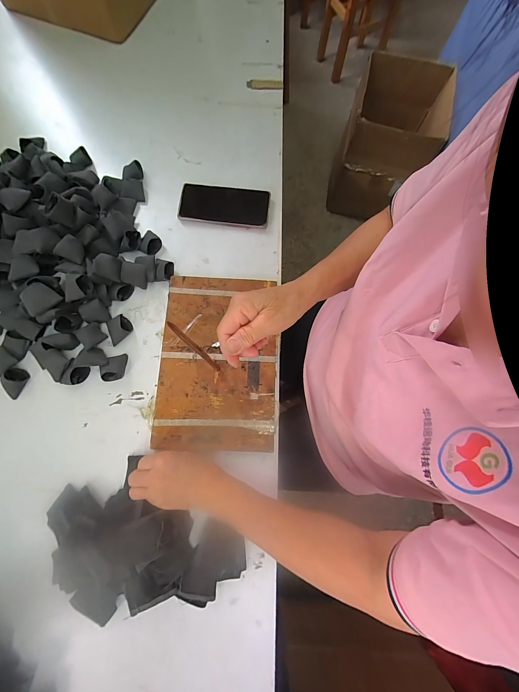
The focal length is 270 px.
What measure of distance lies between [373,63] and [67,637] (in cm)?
172.6

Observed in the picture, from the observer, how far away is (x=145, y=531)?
341 millimetres

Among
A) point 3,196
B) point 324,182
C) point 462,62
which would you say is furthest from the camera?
point 324,182

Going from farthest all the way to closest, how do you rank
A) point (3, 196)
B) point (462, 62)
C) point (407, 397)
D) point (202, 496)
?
point (462, 62) > point (3, 196) > point (202, 496) > point (407, 397)

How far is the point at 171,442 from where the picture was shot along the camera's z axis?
15.54 inches

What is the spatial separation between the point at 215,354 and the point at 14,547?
0.372 metres

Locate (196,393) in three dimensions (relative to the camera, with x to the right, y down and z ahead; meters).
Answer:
(-0.095, 0.072, 0.413)

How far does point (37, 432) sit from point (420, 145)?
4.663ft

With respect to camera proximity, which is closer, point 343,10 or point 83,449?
point 83,449

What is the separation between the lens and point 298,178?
1.362 meters

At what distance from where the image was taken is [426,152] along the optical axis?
1.039 meters

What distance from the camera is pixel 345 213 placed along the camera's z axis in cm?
136.2

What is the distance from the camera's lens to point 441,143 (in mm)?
992

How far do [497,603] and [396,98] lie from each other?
61.11 inches

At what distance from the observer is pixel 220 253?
1.608 ft

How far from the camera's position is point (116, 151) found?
0.632m

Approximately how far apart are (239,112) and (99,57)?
0.362 meters

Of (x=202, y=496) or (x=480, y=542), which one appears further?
(x=202, y=496)

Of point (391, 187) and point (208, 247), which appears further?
point (391, 187)

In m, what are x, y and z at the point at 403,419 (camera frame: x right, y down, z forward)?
(0.135, 0.069, 0.256)

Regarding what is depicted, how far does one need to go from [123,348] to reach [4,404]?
0.627 ft

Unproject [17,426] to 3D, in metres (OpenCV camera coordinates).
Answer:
(-0.364, 0.121, 0.410)

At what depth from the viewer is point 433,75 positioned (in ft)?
3.504
